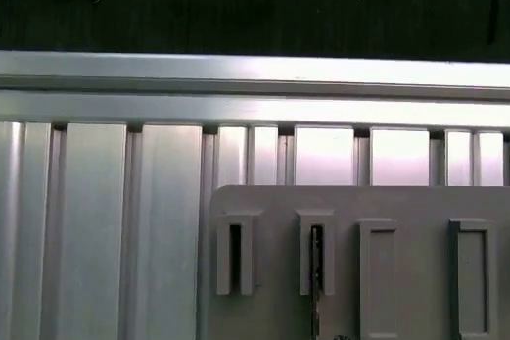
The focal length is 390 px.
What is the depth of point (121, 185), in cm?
20.0
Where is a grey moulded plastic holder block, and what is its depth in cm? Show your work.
Pixel: (235, 227)
Edges: (216, 254), (254, 254)
Apparent span = 254 - 216 = 38 px
Actual span ≈ 1.6 cm
Distance = focal length * actual span / apparent span = 390 * 1.6 / 38 = 16.4 cm
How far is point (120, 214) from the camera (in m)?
0.199
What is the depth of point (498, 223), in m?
0.196
